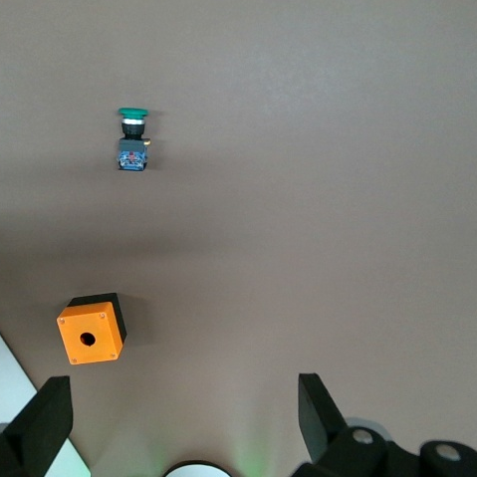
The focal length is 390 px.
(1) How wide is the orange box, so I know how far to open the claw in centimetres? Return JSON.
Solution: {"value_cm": 9.0}
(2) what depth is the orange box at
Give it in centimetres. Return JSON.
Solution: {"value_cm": 54.0}
